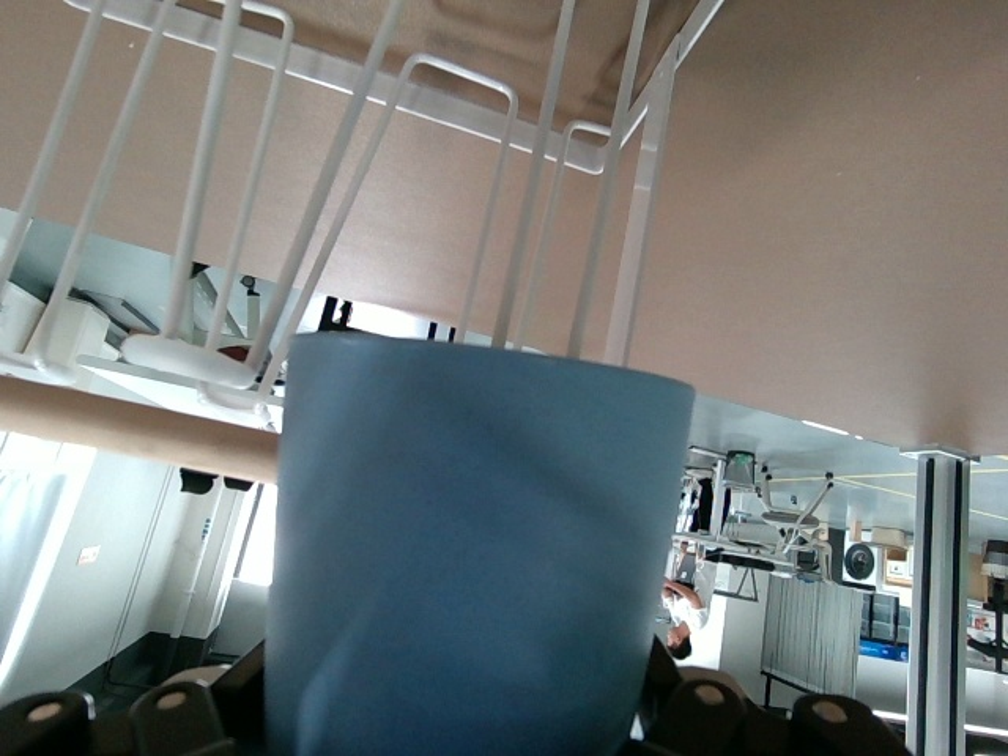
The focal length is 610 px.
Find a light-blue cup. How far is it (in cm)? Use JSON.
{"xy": [473, 522], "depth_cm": 8.2}
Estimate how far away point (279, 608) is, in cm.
9.6
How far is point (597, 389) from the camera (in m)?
0.085
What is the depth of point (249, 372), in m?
0.161
